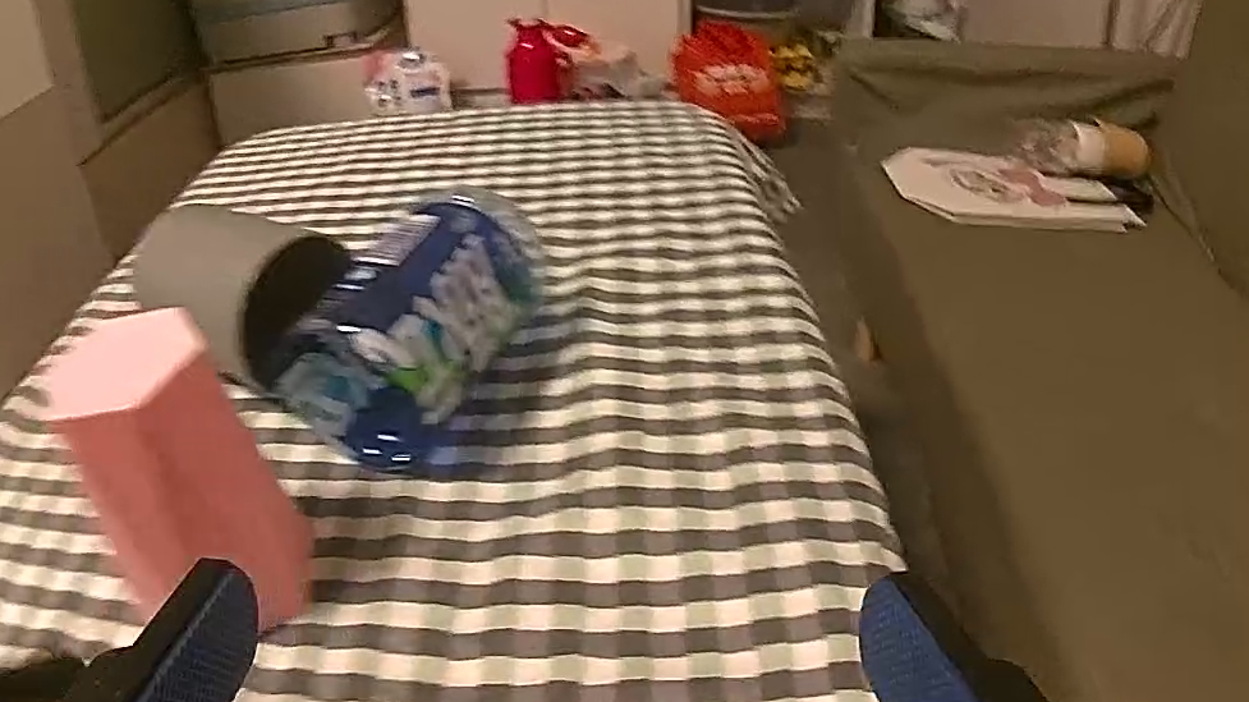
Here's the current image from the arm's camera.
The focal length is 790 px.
The overall length of the blue can at [423, 313] works out to 11.6 centimetres.
The physical width of the blue can at [423, 313] comes out to 6.2 centimetres.
Straight-line distance, the blue can at [423, 313] to the pink block at [182, 486]: 10.5 centimetres.
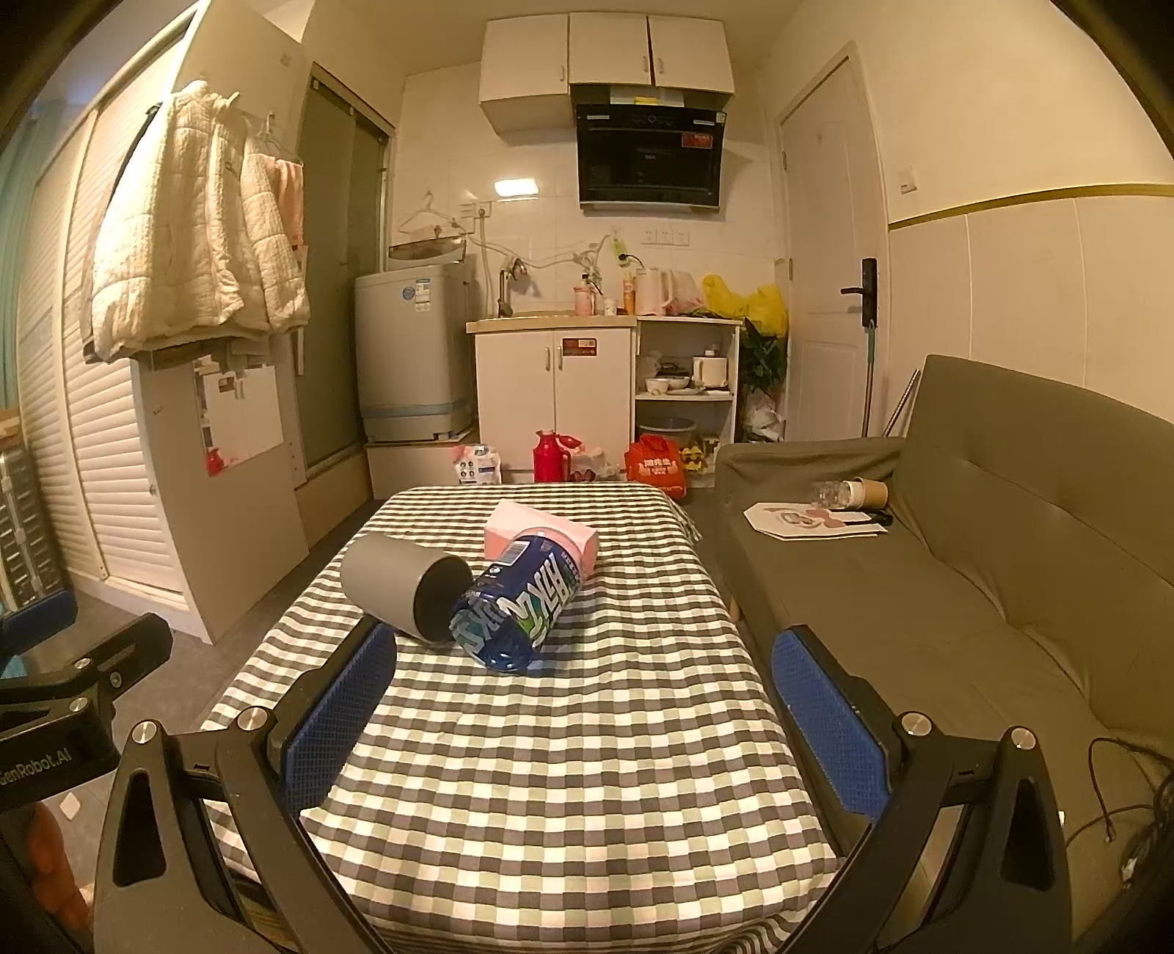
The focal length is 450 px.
The physical width of the bottle at [503, 617] comes out to 6.1 centimetres.
Straight-line distance, the bottle at [503, 617] to the grey cylinder at [409, 584]: 8.2 centimetres.
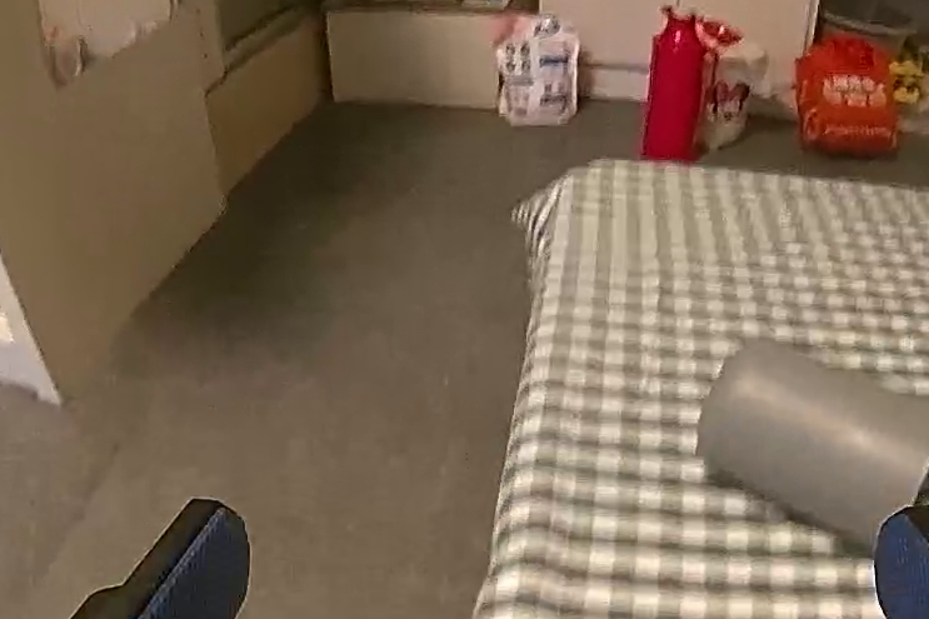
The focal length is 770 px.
The physical width of the grey cylinder at [813, 437] comes out to 6.5 centimetres.
Straight-line distance, the red flask at [674, 103] to the grey cylinder at [813, 437]: 141.2 centimetres.
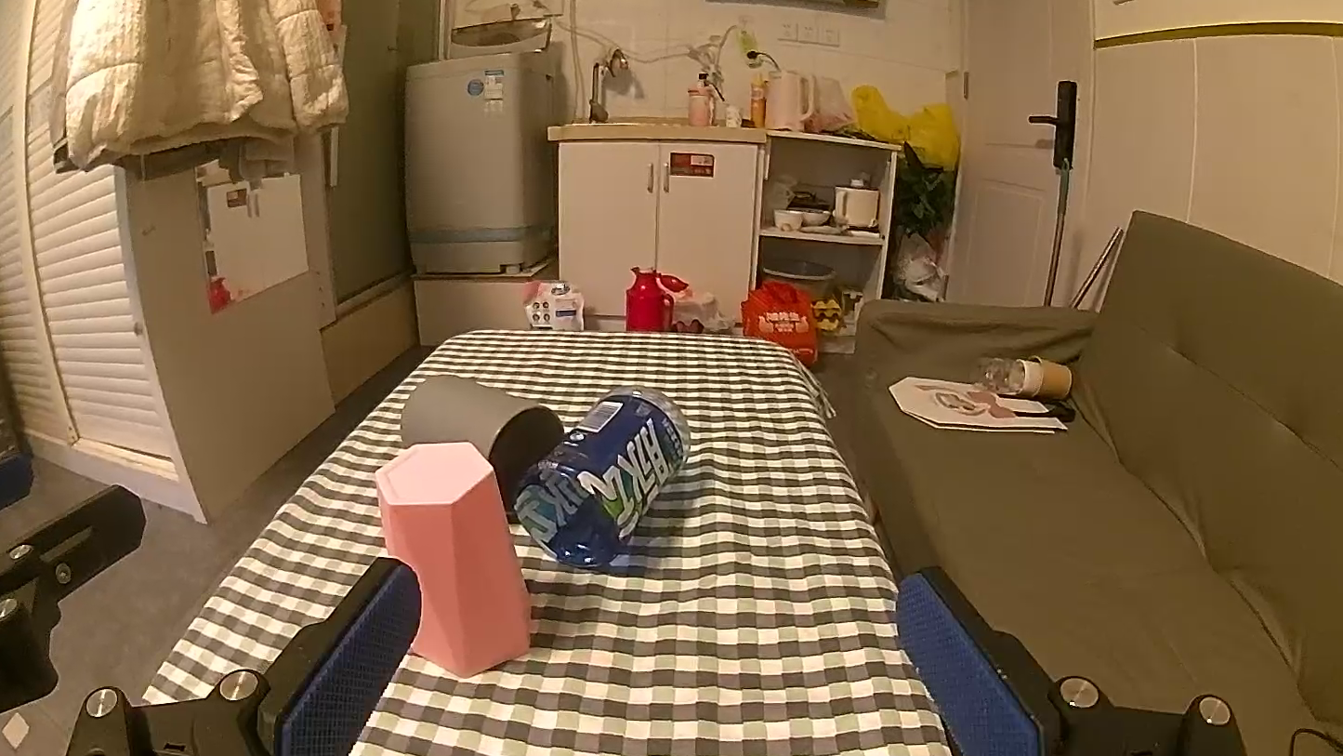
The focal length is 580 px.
Straight-line distance, the washing machine at [483, 108] to the bottle at [586, 495]: 184.8 centimetres.
